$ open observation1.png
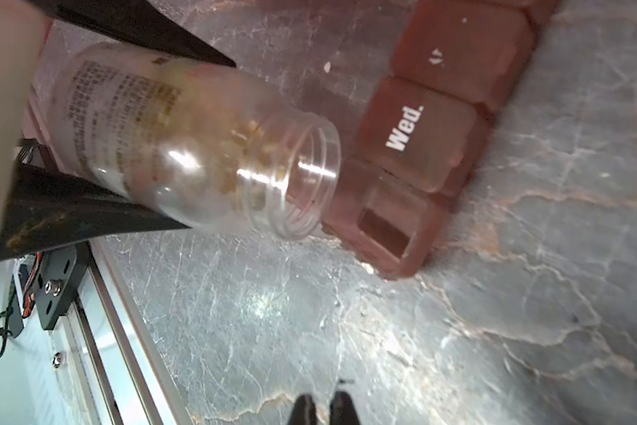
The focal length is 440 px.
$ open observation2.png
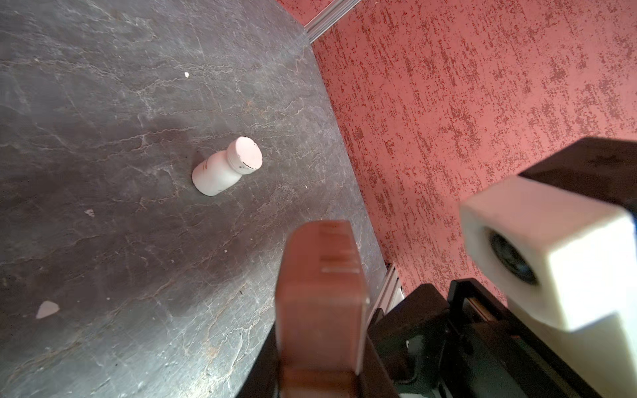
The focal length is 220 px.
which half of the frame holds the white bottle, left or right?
Left.
